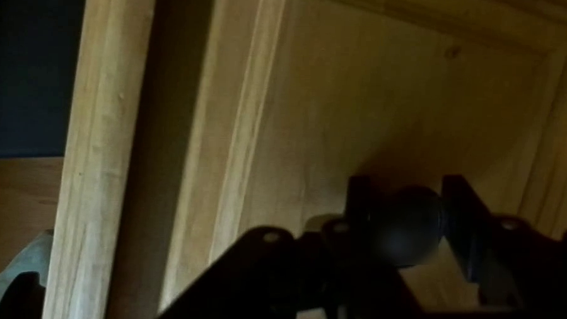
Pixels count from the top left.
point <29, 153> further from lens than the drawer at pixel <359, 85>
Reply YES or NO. YES.
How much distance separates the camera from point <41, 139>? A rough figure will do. The depth is 23 centimetres.
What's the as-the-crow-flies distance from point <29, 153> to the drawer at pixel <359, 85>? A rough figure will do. Just about 17 centimetres.
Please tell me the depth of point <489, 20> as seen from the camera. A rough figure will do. Somewhere near 18 centimetres.
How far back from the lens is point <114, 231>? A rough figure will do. It's 15 centimetres away.
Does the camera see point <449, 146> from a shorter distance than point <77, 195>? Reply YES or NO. NO.
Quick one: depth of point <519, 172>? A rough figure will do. 20 centimetres from the camera.
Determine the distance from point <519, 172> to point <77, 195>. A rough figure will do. Looks like 18 centimetres.
